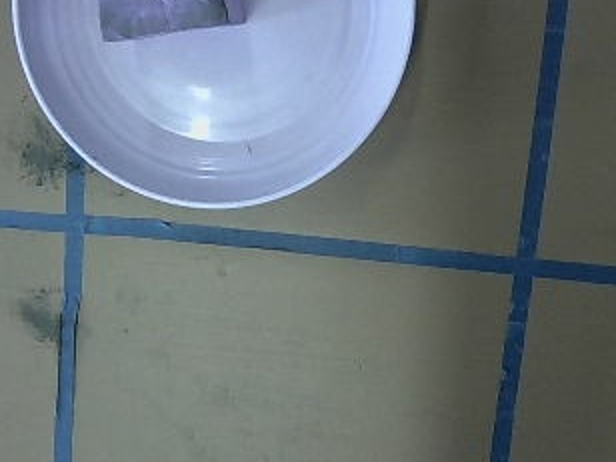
The range from the camera to the point at (313, 25) is 46 centimeters.
The range from the camera to the lavender plate near (315, 39) is 47 centimeters.
The point at (515, 383) lies at roughly 50 centimeters from the camera.
